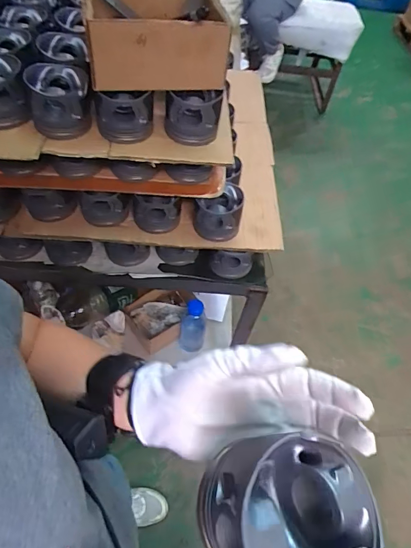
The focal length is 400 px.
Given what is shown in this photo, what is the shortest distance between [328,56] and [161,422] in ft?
9.018

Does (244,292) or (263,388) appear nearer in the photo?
(263,388)

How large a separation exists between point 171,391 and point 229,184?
51.1 cm

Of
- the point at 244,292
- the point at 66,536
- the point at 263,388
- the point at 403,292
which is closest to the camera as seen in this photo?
the point at 66,536

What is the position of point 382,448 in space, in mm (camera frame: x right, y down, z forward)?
(663, 652, 1486)

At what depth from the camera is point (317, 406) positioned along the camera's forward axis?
30.5 cm

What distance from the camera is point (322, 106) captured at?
264.7 cm

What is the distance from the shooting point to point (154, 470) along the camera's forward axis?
130.2cm

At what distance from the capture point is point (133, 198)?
691mm

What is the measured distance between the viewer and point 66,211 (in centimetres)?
71.2

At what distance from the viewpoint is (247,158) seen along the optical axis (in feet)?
3.109

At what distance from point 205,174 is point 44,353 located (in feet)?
1.478

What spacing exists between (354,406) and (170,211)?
1.698 ft

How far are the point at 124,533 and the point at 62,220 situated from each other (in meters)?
0.511

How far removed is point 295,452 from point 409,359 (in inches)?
62.59

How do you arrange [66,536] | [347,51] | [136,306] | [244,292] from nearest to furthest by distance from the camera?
[66,536] → [244,292] → [136,306] → [347,51]

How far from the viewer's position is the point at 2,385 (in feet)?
0.837

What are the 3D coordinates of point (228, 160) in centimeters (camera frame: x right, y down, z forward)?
(3.7, -18.1, 63.6)

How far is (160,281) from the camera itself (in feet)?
2.560

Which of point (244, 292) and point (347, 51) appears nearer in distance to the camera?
point (244, 292)

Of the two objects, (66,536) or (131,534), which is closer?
(66,536)

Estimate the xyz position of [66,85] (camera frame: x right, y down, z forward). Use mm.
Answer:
(-212, -289, 608)

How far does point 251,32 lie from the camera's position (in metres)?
2.197
